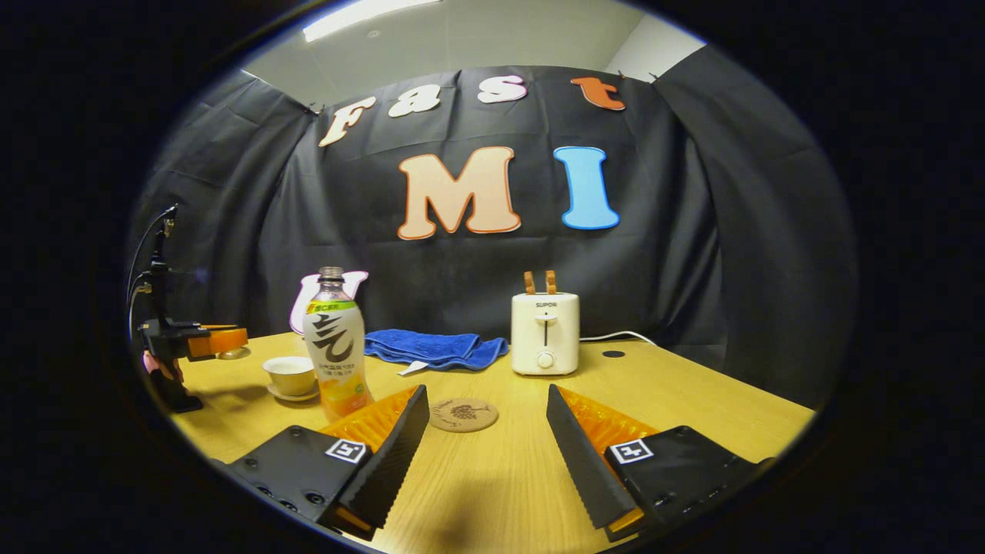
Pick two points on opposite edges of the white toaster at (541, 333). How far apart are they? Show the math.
Actual span ≈ 13.2 cm
Opposite edges: (511, 333), (579, 333)
Span in pixels = 579 - 511 = 68 px
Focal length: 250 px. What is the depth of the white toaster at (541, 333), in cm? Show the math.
Distance from the camera = focal length * actual span / span in pixels = 250 * 13.2 / 68 = 48.5 cm
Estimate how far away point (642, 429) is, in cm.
8.2
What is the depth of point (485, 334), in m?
0.768
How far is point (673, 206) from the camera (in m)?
0.617
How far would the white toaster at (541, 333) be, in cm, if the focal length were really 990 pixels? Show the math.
Distance from the camera = focal length * actual span / span in pixels = 990 * 13.2 / 68 = 192.2 cm
